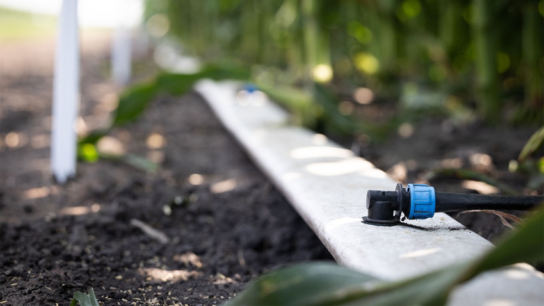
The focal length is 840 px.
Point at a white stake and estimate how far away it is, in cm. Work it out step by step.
Position in the image: (121, 55)
Opposite edges: (121, 24), (121, 86)
Span in the image = 86 - 24 = 62 px
Physical span ≈ 20.6 cm
Depth = focal length * physical span / span in the image = 840 * 20.6 / 62 = 279.1 cm
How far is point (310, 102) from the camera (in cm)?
138.9
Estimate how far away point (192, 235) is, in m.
1.003
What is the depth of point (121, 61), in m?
2.781
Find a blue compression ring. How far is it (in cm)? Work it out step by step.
Position in the image: (421, 201)
Opposite edges: (419, 184), (424, 218)
Span in the image = sqrt((424 - 419)^2 + (218 - 184)^2) = 34 px
Physical span ≈ 3.2 cm
Depth = focal length * physical span / span in the image = 840 * 3.2 / 34 = 79.1 cm
